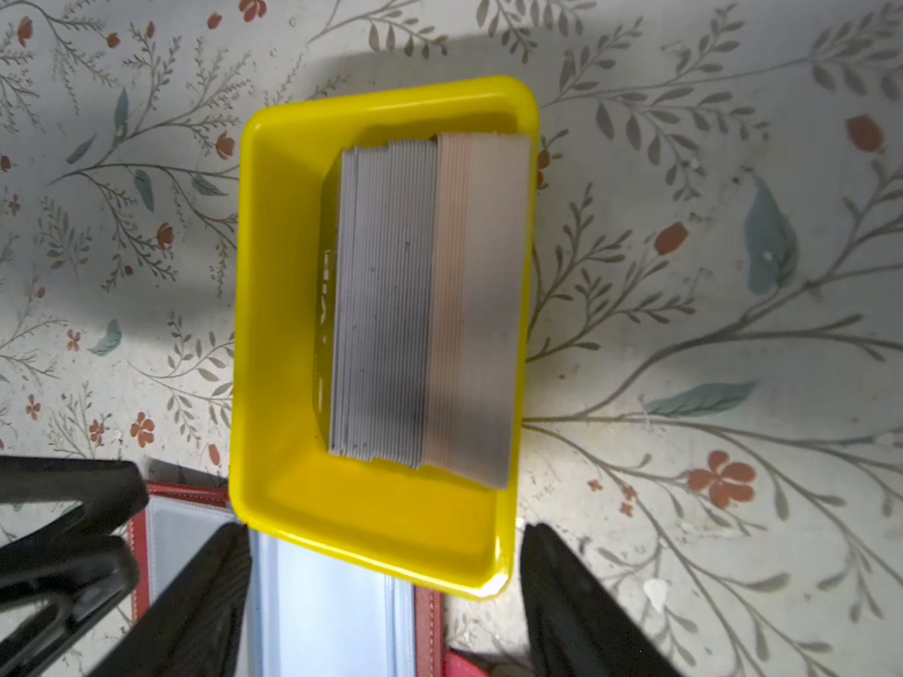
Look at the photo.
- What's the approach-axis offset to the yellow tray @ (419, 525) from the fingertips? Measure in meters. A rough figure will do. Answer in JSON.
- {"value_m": 0.04}
